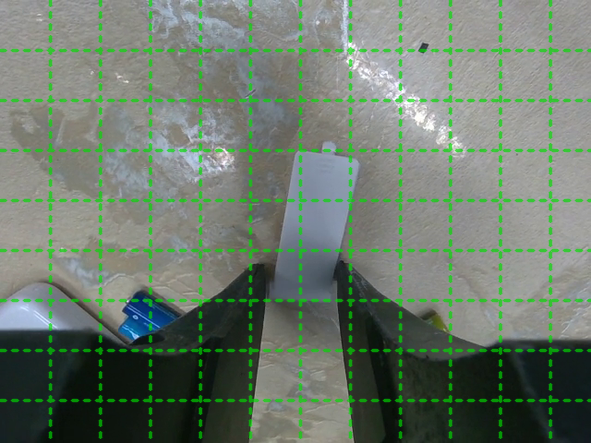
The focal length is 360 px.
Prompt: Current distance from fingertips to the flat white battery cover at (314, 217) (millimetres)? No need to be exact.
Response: 24

